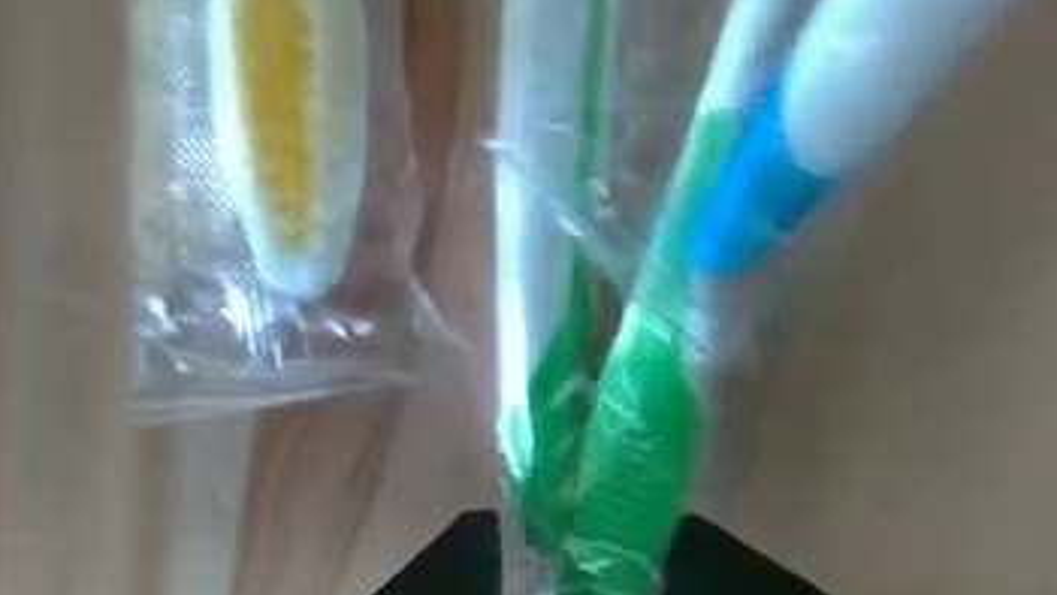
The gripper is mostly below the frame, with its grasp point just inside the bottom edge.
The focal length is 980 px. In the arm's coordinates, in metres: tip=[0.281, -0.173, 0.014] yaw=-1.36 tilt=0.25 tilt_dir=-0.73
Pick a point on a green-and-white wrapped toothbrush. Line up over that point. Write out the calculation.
Green-and-white wrapped toothbrush: pixel (605, 466)
Where the gripper would land: (573, 570)
Offset right in the image ≈ 0.004 m
Offset up in the image ≈ 0.013 m
Image right, in the arm's axes = (cos(yaw), sin(yaw)) = (cos(-1.36), sin(-1.36)) = (0.209, -0.978)
Image up, in the arm's axes = (-sin(yaw), cos(yaw)) = (0.978, 0.209)
Move = offset right * image right + offset up * image up = 0.004 * (0.209, -0.978) + 0.013 * (0.978, 0.209) = (0.014, -0.001) m
Target = tip + move = (0.281, -0.173) + (0.014, -0.001) = (0.295, -0.174) m
Distance to move = sqrt(0.014^2 + (-0.001)^2) = 0.014 m
Lined up before the move (within 0.02 m)? 0.014 < 0.02, so yes
